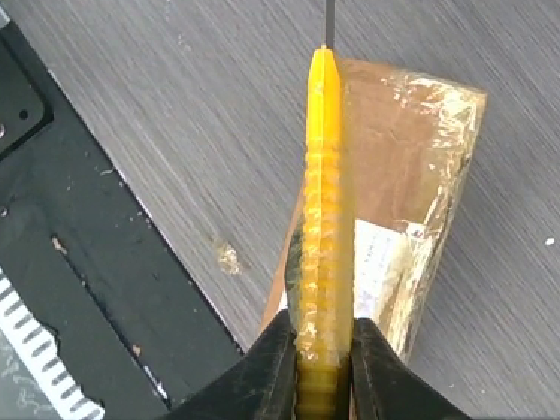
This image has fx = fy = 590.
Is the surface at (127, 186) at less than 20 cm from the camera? no
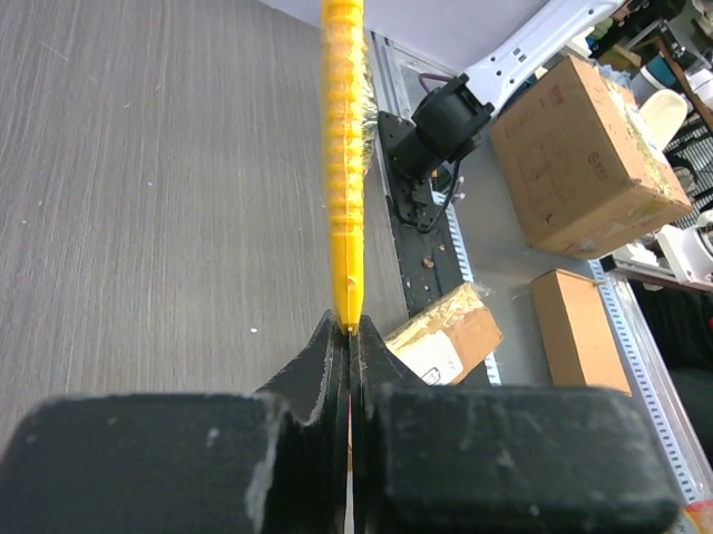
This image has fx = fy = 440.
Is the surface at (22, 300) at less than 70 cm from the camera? yes
